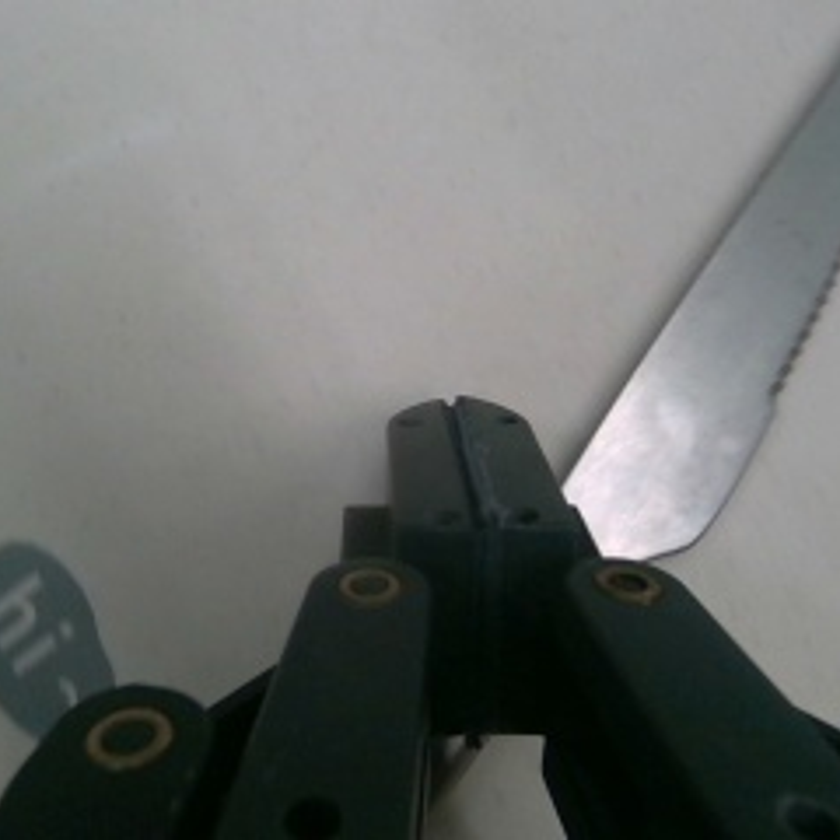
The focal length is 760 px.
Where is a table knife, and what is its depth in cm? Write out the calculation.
Location: (733, 348)
Endpoints: (716, 248), (816, 313)
Apparent size = √((816 - 716)² + (313 - 248)²) = 119 px
Physical size ≈ 1.8 cm
Distance = focal length × physical size / apparent size = 760 × 1.8 / 119 = 11.5 cm
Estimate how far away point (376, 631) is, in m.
0.065
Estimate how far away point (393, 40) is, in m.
0.127
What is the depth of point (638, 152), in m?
0.121
